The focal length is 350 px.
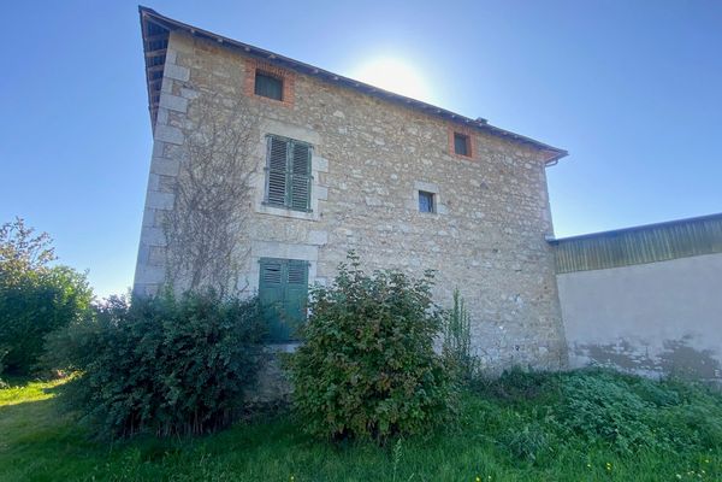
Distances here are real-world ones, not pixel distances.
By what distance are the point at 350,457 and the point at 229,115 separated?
579 centimetres

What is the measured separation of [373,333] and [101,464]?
324 cm

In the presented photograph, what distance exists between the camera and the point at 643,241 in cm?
795

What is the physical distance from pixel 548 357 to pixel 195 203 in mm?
8812

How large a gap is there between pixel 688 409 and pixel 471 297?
154 inches

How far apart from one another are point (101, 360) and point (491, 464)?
181 inches

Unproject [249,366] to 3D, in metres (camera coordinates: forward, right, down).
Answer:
(4.84, -1.54, 1.75)

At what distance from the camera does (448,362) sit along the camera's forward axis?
425 centimetres

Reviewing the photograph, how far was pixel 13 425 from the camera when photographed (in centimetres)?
534

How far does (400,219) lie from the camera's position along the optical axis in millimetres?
7598

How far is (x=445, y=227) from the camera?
819 centimetres

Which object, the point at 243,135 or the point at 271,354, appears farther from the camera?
the point at 243,135

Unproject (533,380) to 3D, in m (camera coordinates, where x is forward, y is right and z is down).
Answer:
(7.47, 3.70, 2.98)

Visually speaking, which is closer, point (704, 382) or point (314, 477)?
point (314, 477)

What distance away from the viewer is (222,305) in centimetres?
494

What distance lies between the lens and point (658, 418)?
15.2 feet

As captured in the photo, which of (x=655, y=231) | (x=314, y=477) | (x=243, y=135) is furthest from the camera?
(x=655, y=231)

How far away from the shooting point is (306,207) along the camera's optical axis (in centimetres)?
661

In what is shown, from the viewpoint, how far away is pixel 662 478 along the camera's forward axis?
341 centimetres

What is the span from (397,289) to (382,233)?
9.80 feet

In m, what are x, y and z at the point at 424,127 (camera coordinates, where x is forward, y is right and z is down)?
(8.61, 1.56, -2.81)

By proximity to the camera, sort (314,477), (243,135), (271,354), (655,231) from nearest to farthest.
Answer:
(314,477)
(271,354)
(243,135)
(655,231)

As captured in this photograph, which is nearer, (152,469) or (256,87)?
(152,469)
